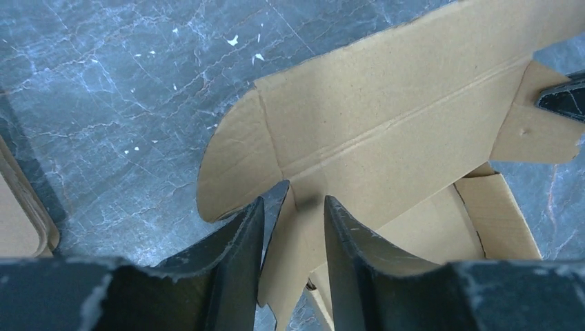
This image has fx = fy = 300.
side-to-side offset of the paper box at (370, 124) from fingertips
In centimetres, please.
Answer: Probably 4 cm to the right.
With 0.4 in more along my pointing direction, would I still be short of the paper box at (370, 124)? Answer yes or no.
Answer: yes
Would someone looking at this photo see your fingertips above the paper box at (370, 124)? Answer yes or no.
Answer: No.
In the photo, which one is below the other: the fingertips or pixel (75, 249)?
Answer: In the photo, pixel (75, 249) is below the fingertips.
